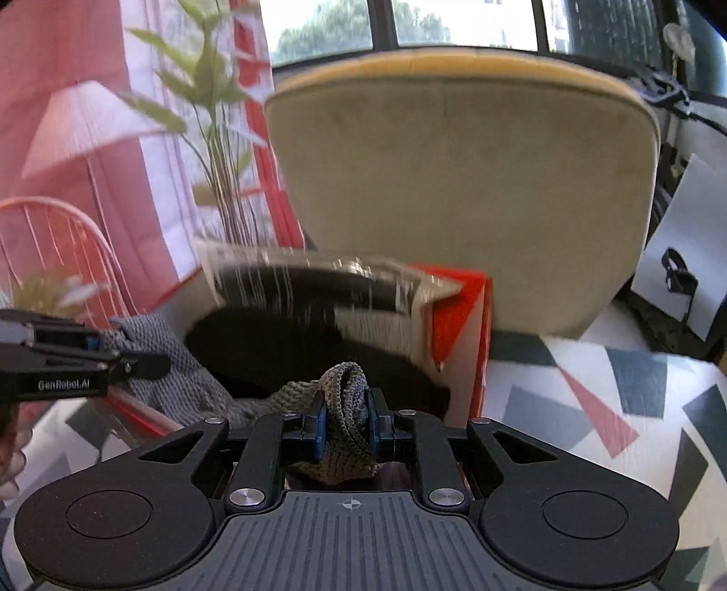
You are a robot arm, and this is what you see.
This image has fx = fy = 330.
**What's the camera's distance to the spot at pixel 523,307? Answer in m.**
0.369 meters

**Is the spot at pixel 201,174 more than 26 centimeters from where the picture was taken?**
yes

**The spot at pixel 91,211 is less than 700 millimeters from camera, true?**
yes

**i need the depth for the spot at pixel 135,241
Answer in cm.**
50.3 centimeters

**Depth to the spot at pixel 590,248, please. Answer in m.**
0.282 meters

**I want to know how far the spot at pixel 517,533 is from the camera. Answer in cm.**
4.3 centimeters

